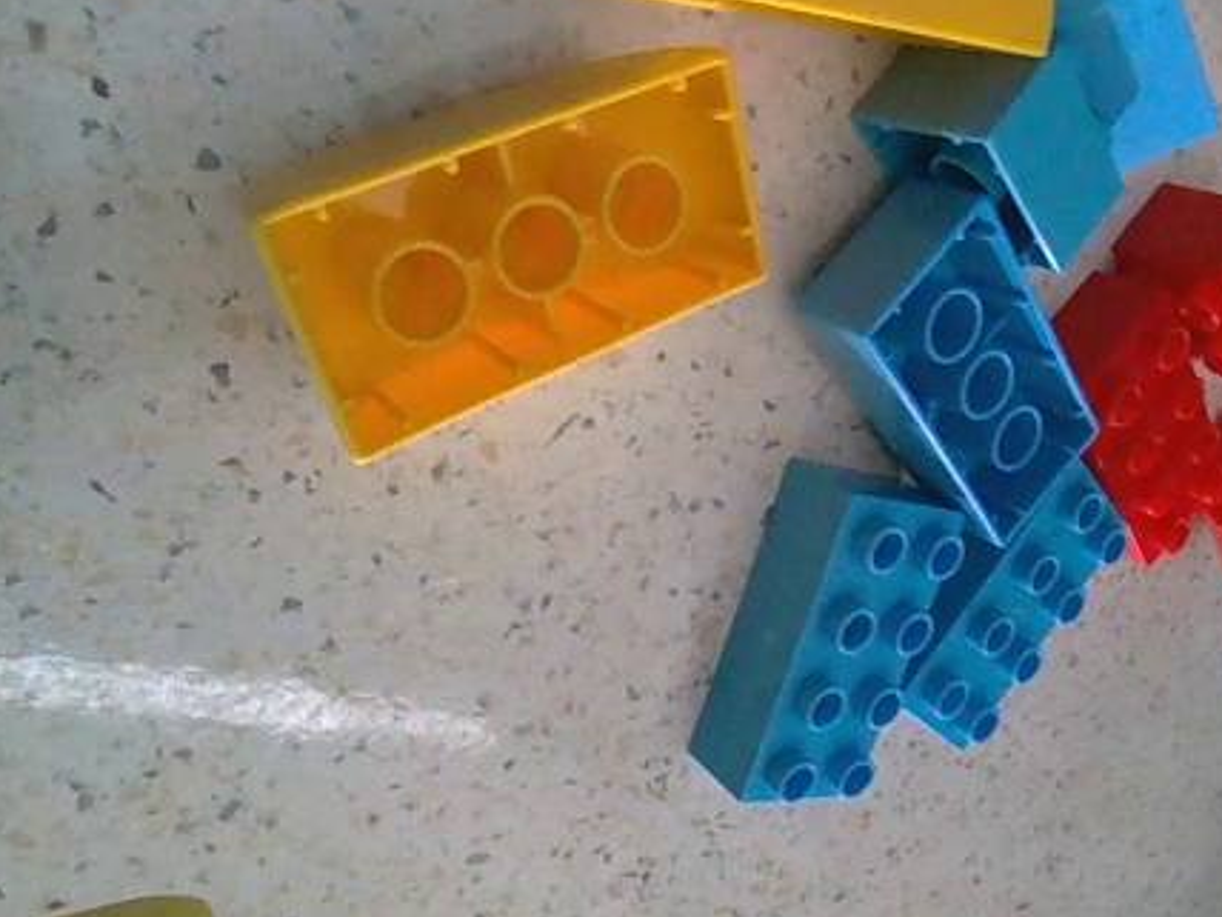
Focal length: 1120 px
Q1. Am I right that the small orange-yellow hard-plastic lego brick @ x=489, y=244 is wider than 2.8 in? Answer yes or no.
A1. no

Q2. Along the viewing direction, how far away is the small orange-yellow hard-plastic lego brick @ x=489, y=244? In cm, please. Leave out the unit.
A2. 13.5

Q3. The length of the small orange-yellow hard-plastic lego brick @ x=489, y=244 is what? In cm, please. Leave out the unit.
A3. 6.3

